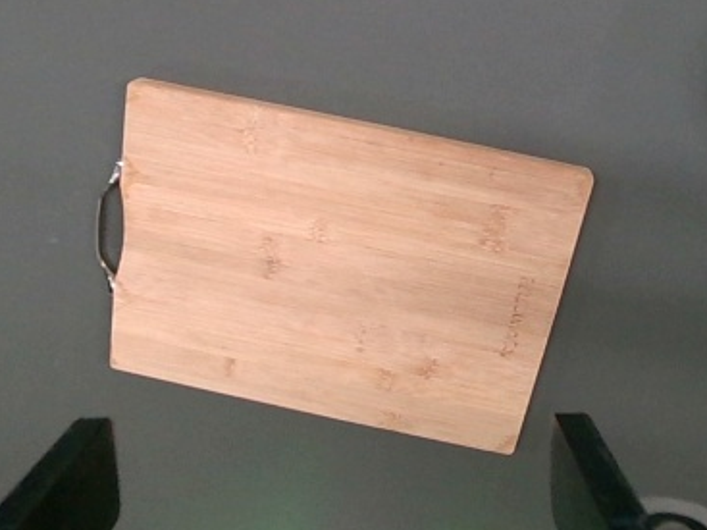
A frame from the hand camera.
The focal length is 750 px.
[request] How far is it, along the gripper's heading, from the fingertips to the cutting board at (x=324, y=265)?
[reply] Approximately 385 millimeters.
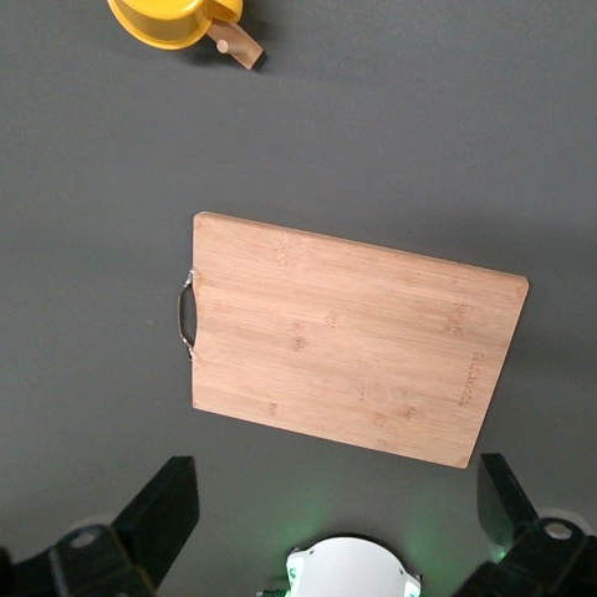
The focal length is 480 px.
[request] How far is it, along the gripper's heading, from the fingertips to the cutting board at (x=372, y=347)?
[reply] Approximately 340 millimeters.
